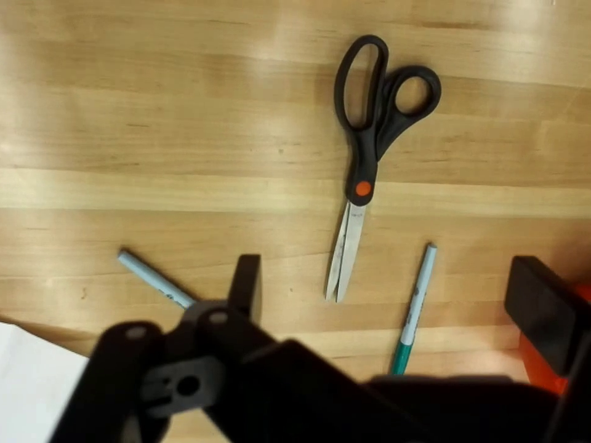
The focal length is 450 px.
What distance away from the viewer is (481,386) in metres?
0.092

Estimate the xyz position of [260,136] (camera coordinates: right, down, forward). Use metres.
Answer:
(-0.023, -0.057, 0.303)

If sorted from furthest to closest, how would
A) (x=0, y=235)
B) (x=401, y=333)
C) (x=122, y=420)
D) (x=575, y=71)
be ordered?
(x=401, y=333)
(x=575, y=71)
(x=0, y=235)
(x=122, y=420)

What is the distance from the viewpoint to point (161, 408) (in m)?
0.110

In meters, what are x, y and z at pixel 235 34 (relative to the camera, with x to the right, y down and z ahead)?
(-0.036, -0.114, 0.276)

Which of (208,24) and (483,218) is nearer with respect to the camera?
(208,24)

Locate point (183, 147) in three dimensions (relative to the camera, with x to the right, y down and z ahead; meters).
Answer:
(-0.073, -0.049, 0.297)

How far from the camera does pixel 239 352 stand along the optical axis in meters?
0.098

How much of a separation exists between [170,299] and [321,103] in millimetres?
180

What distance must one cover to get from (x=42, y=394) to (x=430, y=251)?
31.8 centimetres

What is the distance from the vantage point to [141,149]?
0.292 m

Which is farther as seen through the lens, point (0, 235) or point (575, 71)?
point (575, 71)

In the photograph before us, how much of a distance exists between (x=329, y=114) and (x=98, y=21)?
0.149 m

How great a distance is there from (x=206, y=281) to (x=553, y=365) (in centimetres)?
25.1

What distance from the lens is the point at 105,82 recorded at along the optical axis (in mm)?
273

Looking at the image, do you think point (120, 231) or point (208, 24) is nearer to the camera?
point (208, 24)

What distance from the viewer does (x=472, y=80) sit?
314 millimetres

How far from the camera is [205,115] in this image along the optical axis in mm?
291

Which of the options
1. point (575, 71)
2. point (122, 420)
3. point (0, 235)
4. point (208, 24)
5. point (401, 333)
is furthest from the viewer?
point (401, 333)

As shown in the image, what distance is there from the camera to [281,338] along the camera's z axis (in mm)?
371

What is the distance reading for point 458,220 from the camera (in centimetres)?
35.7

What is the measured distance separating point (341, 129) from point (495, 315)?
231mm

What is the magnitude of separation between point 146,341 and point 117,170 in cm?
21.8
